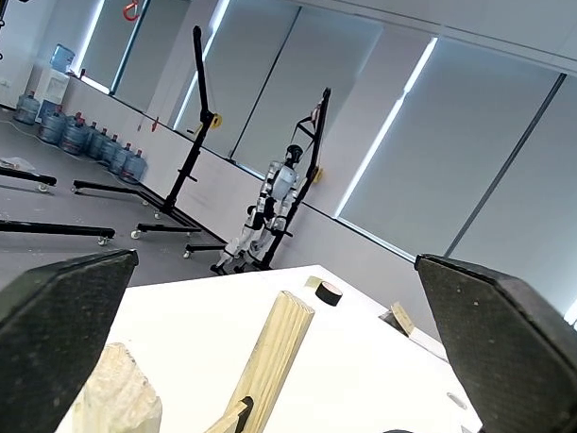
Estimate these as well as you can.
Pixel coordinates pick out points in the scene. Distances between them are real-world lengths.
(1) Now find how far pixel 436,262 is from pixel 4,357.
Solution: Close to 101 millimeters.
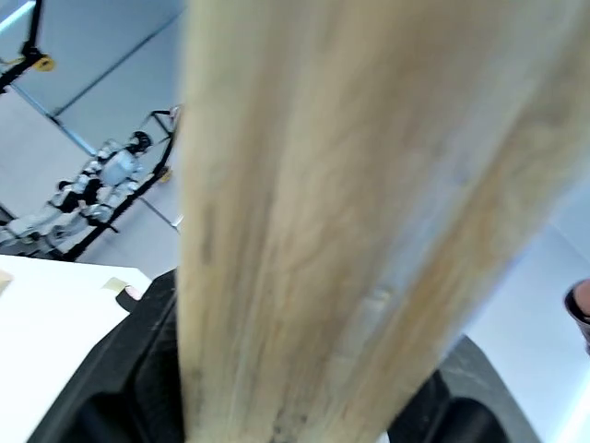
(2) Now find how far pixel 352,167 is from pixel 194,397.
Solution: Close to 59 millimeters.
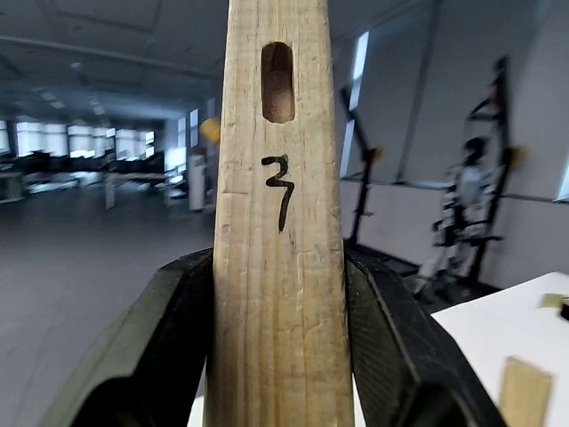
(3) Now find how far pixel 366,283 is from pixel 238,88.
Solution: Close to 77 millimeters.
